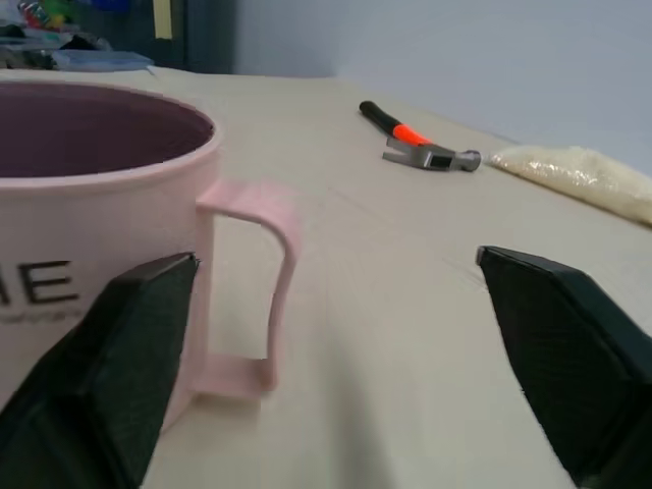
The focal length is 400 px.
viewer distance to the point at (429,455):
143 mm
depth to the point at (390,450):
142 mm
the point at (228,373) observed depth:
148 mm
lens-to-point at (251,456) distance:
133 mm
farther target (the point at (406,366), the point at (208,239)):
the point at (406,366)
